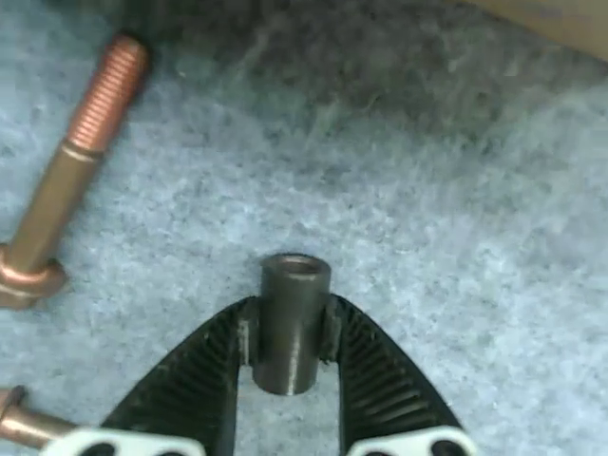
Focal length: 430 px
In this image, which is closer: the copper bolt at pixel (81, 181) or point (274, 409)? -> the copper bolt at pixel (81, 181)
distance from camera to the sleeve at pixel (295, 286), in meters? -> 0.102m
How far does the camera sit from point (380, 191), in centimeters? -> 11.0cm
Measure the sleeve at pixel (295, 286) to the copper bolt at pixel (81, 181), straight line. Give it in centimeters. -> 5.7cm
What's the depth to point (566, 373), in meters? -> 0.132m
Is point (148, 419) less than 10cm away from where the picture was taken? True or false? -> true
